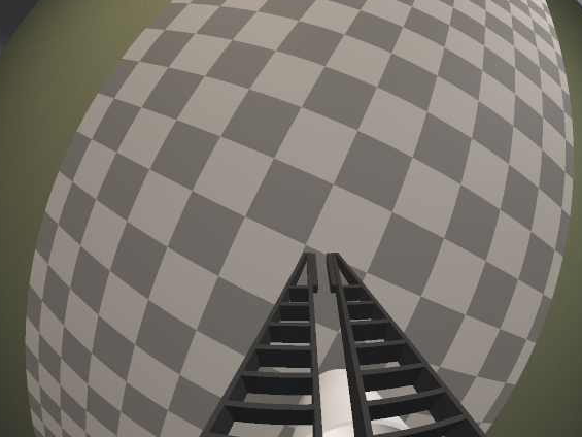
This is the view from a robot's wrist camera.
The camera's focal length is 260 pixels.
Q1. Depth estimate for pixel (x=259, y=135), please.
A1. ~197 millimetres

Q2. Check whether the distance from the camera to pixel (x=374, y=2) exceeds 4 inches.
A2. yes

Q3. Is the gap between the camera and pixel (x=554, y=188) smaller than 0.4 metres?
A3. yes

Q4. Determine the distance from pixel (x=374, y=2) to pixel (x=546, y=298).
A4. ~370 millimetres

